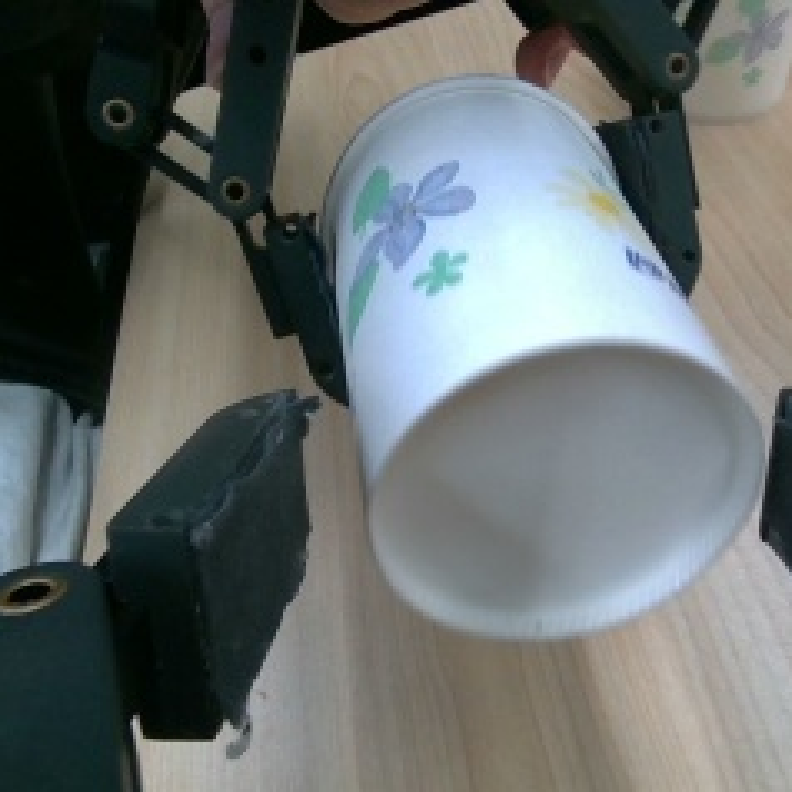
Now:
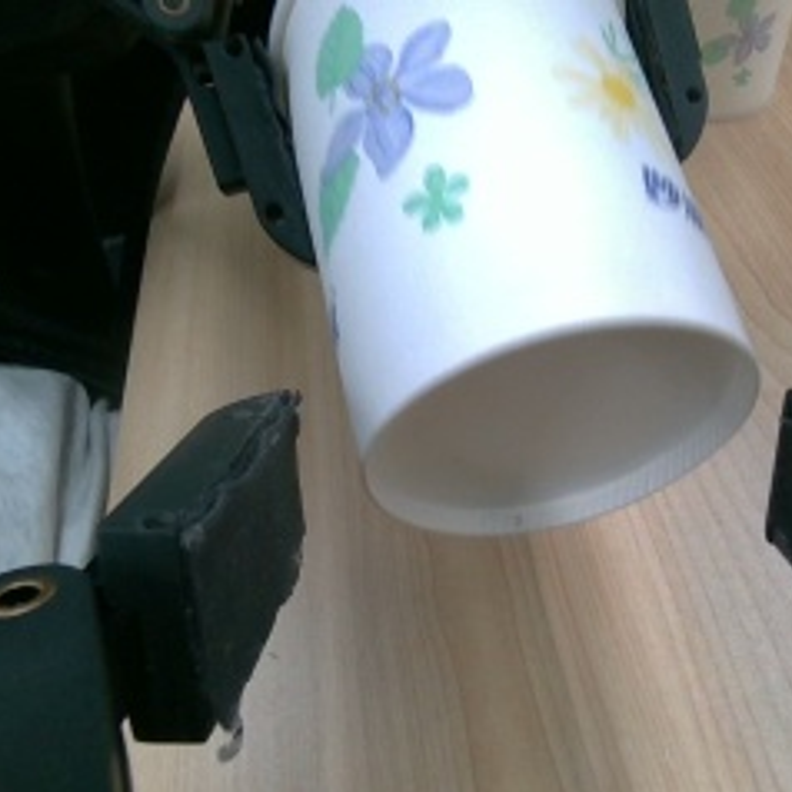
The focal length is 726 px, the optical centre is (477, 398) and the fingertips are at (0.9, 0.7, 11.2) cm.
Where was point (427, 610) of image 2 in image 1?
[426, 646]
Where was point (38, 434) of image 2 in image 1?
[14, 453]
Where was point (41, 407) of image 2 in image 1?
[19, 424]
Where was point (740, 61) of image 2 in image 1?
[751, 60]
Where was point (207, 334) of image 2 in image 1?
[195, 345]
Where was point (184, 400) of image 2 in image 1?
[171, 415]
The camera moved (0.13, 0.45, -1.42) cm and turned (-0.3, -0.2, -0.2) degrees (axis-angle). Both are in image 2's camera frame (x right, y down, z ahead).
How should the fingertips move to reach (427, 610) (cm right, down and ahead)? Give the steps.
Match in image 1: (426, 646)
Lens distortion: small
Without the rotation = (426, 646) rotated by (0.3, 0.2, 0.2) degrees = (428, 642)
Parallax in y = 642 − 610 = 32 px
Pixels from centre = 642 − 398 = 244 px
Depth = (focal length × move down − pixels from centre × move ahead) / parallax = (726 × 0.45 − 244 × (-1.42)) / 32 = (326.7 − (-346.48)) / 32 = 673.18 / 32 = 21.0 cm
Right of the camera = (x − centre x) × depth / focal length = (427 − 477) × 21.0 / 726 = -1.4 cm
Down from the camera = (y − centre y) × depth / focal length = (610 − 398) × 21.0 / 726 = 6.1 cm
Offset = (right, down, depth) − fingertips = (-1.4, 6.1, 21.0) − (0.9, 0.7, 11.2) = (-2.3, 5.4, 9.8) cm
If I closed now, would that point be between the fingertips? no
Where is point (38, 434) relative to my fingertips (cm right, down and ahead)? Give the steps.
Match in image 1: (14, 453)
Lens distortion: small
Without the rotation = (14, 453) rotated by (0.3, 0.2, 0.2) degrees = (18, 447)
Parallax in x = 18 − 38 = -20 px
Pixels from centre = 18 − 477 = -459 px
Depth = (focal length × move right − pixels from centre × move ahead) / parallax = (726 × 0.13 − (-459) × (-1.42)) / (-20) = (94.38 − 651.78) / (-20) = -557.4 / (-20) = 27.9 cm
Right of the camera = (x − centre x) × depth / focal length = (38 − 477) × 27.9 / 726 = -16.9 cm
Down from the camera = (y − centre y) × depth / focal length = (434 − 398) × 27.9 / 726 = 1.4 cm
Offset = (right, down, depth) − fingertips = (-16.9, 1.4, 27.9) − (0.9, 0.7, 11.2) = (-17.8, 0.7, 16.7) cm
If I closed now, would that point be between the fingertips? no
